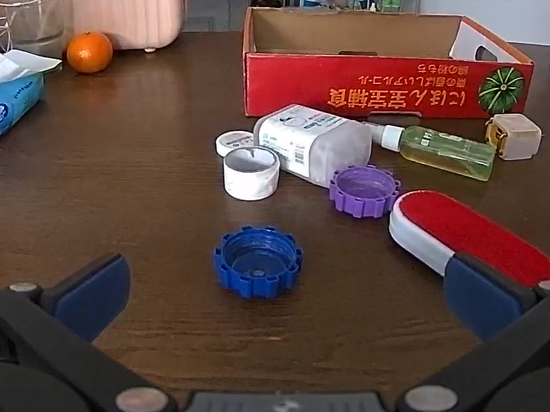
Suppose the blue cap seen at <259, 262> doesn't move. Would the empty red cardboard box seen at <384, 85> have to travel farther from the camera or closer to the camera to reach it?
closer
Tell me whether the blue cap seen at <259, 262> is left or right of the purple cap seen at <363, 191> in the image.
left
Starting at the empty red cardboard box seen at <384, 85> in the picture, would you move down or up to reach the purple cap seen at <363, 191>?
down
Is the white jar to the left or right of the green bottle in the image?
left
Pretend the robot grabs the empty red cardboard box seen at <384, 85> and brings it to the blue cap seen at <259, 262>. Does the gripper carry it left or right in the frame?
left
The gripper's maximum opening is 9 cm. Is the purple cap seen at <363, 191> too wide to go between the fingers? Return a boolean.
False
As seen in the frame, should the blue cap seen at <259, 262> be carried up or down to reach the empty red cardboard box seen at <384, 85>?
up
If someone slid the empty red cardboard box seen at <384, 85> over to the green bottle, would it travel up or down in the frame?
down
